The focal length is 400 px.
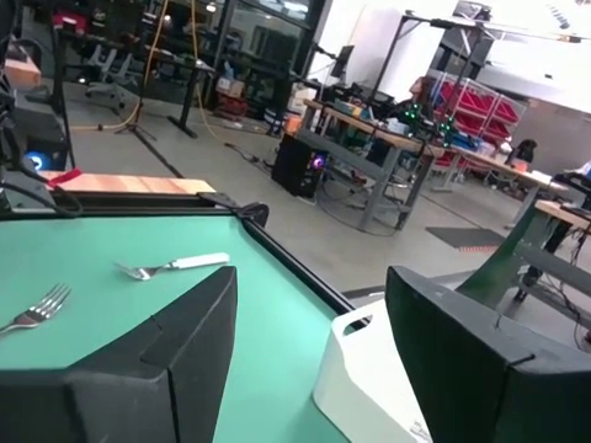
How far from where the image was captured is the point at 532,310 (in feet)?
9.72

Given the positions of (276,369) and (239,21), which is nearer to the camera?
(276,369)

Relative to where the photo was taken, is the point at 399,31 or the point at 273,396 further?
the point at 399,31

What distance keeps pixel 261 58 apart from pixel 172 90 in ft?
3.80

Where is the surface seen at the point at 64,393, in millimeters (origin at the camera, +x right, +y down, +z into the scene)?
(-19, 14, 33)

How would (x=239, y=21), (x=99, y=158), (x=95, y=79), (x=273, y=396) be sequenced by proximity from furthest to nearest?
(x=239, y=21), (x=95, y=79), (x=99, y=158), (x=273, y=396)

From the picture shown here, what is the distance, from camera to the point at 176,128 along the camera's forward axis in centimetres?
451.5

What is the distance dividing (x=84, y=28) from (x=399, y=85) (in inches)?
119.60

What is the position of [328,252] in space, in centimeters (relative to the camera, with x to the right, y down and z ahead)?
(22.2, 21.5, 277.9)

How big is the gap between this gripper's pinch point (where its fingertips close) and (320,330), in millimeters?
399

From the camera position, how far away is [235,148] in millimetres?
4565

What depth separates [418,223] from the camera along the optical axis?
13.378 feet

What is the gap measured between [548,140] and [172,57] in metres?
4.67

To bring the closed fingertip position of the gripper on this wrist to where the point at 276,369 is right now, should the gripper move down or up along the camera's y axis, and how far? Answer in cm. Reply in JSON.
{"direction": "down", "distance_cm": 13.2}

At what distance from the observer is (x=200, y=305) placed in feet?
0.26

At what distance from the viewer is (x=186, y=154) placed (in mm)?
3769

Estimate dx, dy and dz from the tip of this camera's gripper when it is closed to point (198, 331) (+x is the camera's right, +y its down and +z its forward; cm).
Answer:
(-2.4, 0.1, -4.1)

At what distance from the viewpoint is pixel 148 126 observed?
4.18 metres

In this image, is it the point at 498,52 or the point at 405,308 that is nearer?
the point at 405,308

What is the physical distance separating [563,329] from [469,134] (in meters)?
2.96

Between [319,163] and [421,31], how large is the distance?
1.87 meters

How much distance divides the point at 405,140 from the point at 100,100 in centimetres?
327.6

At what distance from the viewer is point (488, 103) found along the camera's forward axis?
16.728 ft

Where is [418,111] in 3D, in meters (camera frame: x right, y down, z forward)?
(1.037, -0.937, 3.419)

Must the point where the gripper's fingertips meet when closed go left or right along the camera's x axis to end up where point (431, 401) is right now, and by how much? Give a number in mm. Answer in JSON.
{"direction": "right", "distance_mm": 22}

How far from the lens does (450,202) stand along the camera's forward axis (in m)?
5.38

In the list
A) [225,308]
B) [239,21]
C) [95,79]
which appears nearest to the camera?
[225,308]
